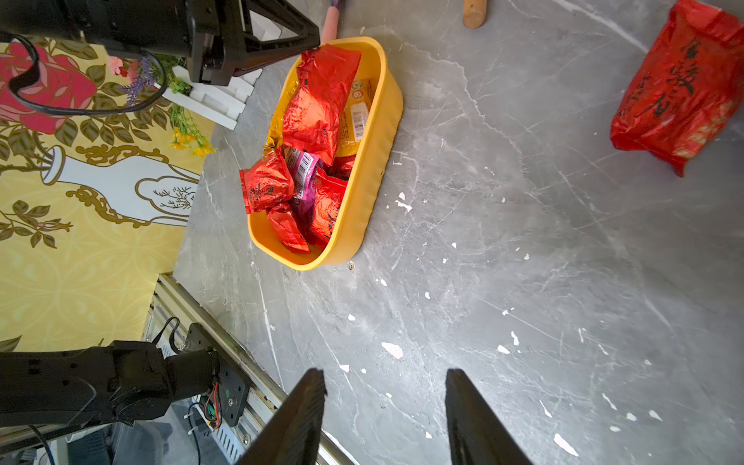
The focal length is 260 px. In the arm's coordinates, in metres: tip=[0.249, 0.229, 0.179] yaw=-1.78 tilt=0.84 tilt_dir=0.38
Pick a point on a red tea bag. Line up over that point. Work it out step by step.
Red tea bag: at (267, 181)
Where the gripper would land: (480, 330)
Gap right in the picture ≈ -0.205 m
Gap up in the picture ≈ 0.146 m
Picture right, in the arm's axes = (cos(yaw), sin(yaw)) = (cos(-1.78), sin(-1.78)) = (-0.208, -0.978)
Picture up, in the arm's axes = (-sin(yaw), cos(yaw)) = (0.978, -0.208)
Move = gap right × picture right + gap up × picture up = -0.205 × (-0.208, -0.978) + 0.146 × (0.978, -0.208) = (0.185, 0.170) m
Goal = tip + move = (0.249, 0.229) + (0.185, 0.170) = (0.434, 0.399) m
Distance to move = √(0.185² + 0.170²) = 0.251 m
Already lined up (within 0.02 m)? 0.251 ≥ 0.02, so no
